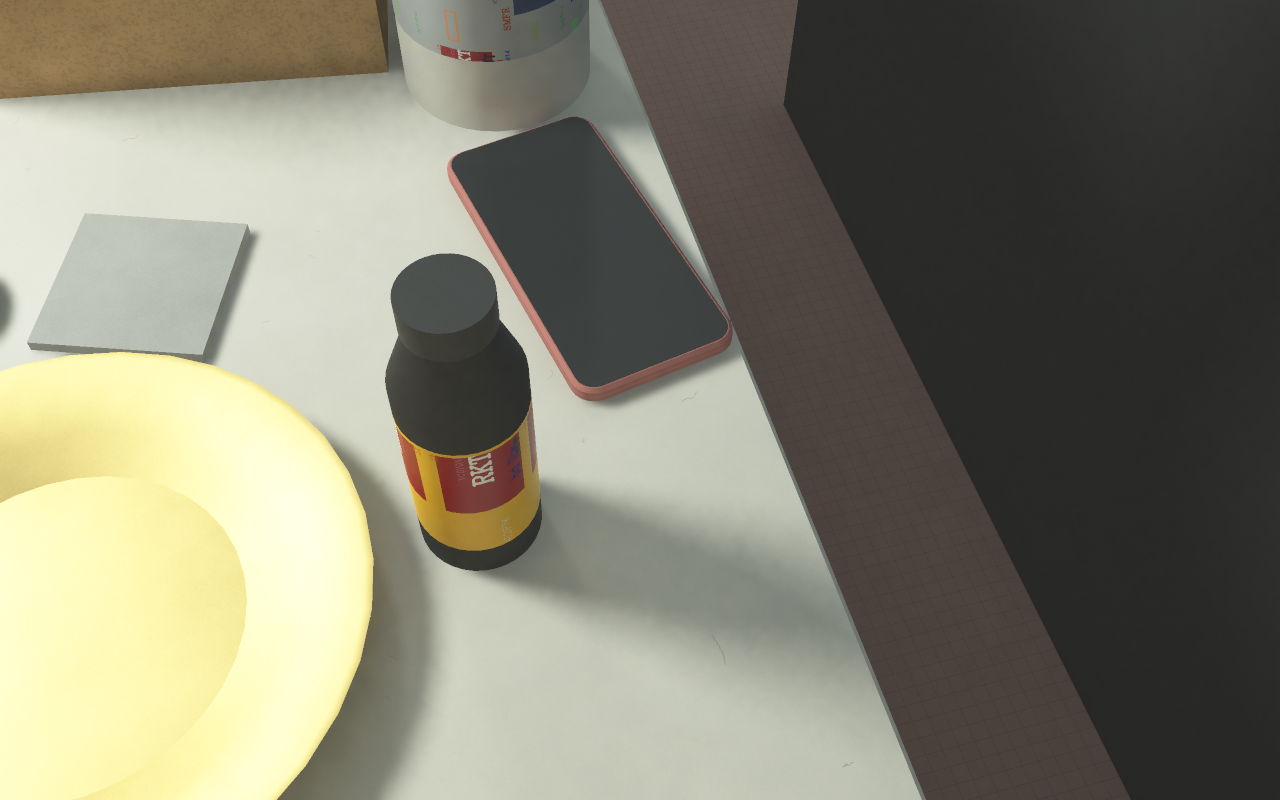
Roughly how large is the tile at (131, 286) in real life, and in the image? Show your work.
True size ≈ 7.2 cm
Edge pixels: (54, 281), (228, 293)
Size in pixels = √((228 − 54)² + (293 − 281)²) = 174 px
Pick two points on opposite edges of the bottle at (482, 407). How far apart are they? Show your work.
True size ≈ 4.3 cm
Edge pixels: (395, 427), (531, 396)
Size in pixels = √((531 − 395)² + (427 − 396)²) = 139 px
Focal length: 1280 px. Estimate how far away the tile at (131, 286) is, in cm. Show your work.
Distance from the camera = focal length × true size ÷ size in pixels = 1280 × 7.2 ÷ 174 = 53.0 cm
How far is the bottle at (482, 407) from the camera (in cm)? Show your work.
Distance from the camera = focal length × true size ÷ size in pixels = 1280 × 4.3 ÷ 139 = 39.6 cm
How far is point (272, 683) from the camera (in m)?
0.42
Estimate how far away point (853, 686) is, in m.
0.43
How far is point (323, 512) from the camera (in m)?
0.45
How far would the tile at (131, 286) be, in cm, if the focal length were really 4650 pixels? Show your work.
Distance from the camera = focal length × true size ÷ size in pixels = 4650 × 7.2 ÷ 174 = 192.4 cm
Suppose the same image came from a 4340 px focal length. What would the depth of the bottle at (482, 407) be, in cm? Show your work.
Distance from the camera = focal length × true size ÷ size in pixels = 4340 × 4.3 ÷ 139 = 134.3 cm
